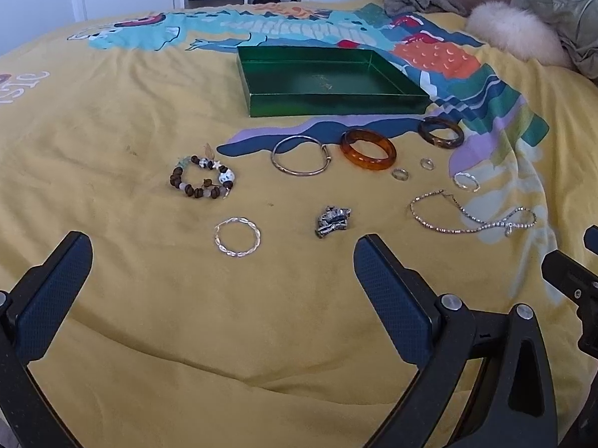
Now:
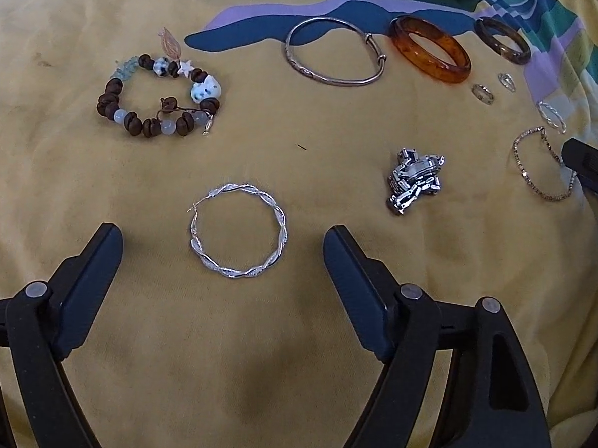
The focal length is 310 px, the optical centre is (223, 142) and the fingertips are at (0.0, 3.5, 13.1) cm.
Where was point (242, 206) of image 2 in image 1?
[240, 227]
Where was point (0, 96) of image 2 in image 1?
[105, 168]
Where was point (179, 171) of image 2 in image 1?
[210, 213]
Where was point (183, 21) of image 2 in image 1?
[215, 137]
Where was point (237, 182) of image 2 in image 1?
[238, 217]
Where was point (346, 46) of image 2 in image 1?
[308, 153]
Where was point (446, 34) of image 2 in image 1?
[385, 138]
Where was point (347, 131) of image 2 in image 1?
[297, 198]
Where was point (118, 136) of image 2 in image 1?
[180, 196]
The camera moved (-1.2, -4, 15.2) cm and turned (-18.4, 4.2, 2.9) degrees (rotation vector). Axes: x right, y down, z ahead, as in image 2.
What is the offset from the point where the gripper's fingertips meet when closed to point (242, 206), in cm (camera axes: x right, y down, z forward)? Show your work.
Match in image 1: (240, 227)
Lens distortion: small
With the camera's turn undone = (240, 227) rotated by (18.4, -4.2, -2.9) degrees = (219, 125)
Disparity in y = 125 − 206 = -81 px
Pixels from centre = 125 − 142 = -17 px
Depth = (focal length × move down − pixels from centre × move ahead) ÷ disparity = (310 × (-4) − (-17) × 15.2) ÷ (-81) = (-1240 − (-258.4)) ÷ (-81) = -981.6 ÷ (-81) = 12.1 cm
Right of the camera = (x − centre x) × depth ÷ focal length = (242 − 223) × 12.1 ÷ 310 = 0.7 cm
Down from the camera = (y − centre y) × depth ÷ focal length = (206 − 142) × 12.1 ÷ 310 = 2.5 cm
From the fingertips = (right, down, depth) − fingertips = (0.7, 2.5, 12.1) − (0.0, 3.5, 13.1) = (0.7, -1.0, -1.0) cm
Would closing now pinch that exact spot? maybe
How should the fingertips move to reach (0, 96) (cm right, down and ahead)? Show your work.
Match in image 1: (105, 168)
Lens distortion: too large to triangulate
Depth ≈ 16.5 cm
Right of the camera ≈ -14.8 cm
Down from the camera ≈ -3.1 cm
From the fingertips = (right, down, depth) − fingertips = (-14.8, -3.1, 16.5) − (0.0, 3.5, 13.1) = (-14.8, -6.6, 3.4) cm
Would closing now pinch that exact spot? no
